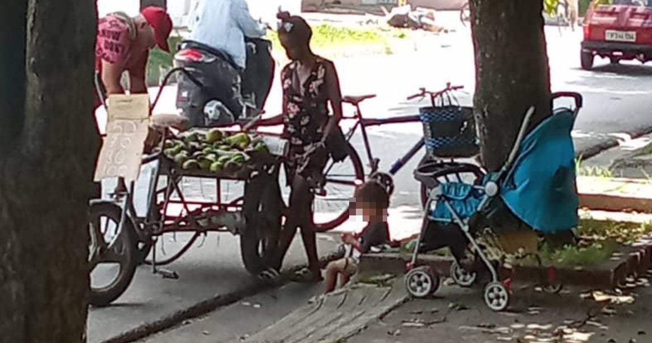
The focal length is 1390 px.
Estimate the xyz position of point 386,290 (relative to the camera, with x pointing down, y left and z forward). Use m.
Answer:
(0.66, -0.34, 7.67)

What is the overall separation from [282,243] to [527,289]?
6.43 feet

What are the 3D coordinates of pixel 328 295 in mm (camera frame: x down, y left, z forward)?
(685, -15, 7727)

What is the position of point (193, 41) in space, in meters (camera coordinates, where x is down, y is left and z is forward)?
(-1.26, 1.29, 13.51)

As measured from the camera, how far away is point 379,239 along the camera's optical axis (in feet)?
26.7

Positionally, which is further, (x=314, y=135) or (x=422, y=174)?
(x=314, y=135)

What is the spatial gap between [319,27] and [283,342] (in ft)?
71.9

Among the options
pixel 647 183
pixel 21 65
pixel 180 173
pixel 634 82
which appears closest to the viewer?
pixel 21 65

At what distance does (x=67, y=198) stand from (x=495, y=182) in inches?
137

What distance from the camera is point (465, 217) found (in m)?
7.21

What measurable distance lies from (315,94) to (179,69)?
1809 millimetres

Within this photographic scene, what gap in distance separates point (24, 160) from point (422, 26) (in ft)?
90.9

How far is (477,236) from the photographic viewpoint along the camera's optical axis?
7.34m

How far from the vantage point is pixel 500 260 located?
24.8 feet

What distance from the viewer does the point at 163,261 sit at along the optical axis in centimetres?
919

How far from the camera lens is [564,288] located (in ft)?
24.7

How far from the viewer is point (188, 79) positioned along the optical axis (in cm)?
1313

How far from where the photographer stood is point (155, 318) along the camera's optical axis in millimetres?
7986

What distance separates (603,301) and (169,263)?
3086 mm

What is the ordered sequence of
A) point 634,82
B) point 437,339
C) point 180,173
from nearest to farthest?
point 437,339, point 180,173, point 634,82

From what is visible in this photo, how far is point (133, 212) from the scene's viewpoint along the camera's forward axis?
8.37 m

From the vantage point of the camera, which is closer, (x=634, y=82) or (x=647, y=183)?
(x=647, y=183)

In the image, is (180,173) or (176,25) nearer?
(180,173)
